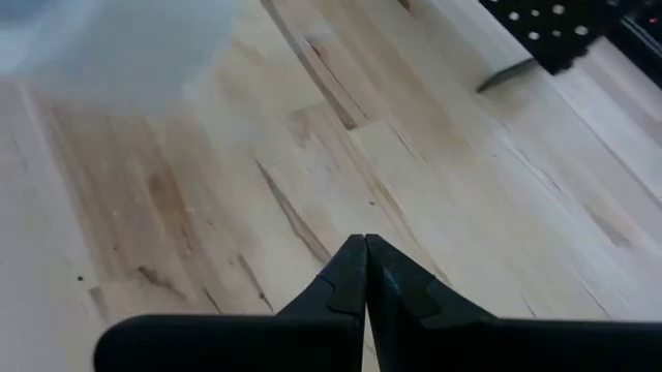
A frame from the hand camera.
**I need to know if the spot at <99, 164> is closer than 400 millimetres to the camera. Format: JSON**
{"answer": true}

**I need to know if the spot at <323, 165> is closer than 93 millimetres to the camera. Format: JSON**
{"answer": false}

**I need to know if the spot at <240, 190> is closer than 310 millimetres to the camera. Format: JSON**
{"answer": true}

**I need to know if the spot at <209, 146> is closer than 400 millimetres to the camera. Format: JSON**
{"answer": true}

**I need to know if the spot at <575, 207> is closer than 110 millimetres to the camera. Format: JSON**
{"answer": false}

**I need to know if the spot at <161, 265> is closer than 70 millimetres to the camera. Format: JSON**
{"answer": false}

